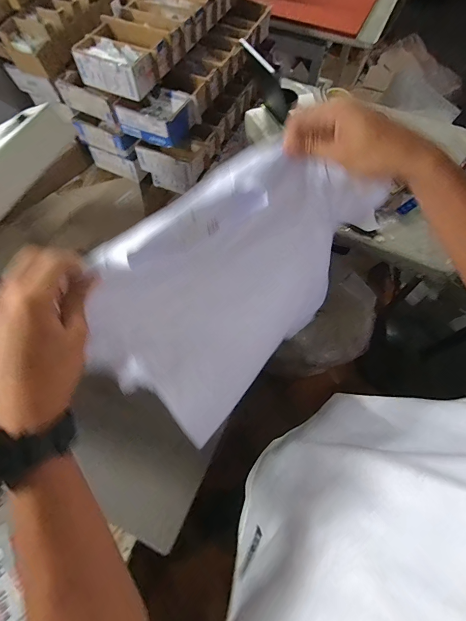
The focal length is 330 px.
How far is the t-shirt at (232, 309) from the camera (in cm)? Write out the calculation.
Edge pixels: (322, 162), (125, 393)
Real size ≈ 35.1 cm
Size in the image = √((322 - 125)² + (393 - 162)²) = 304 px
Depth = focal length × real size / size in the image = 330 × 35.1 / 304 = 38.1 cm
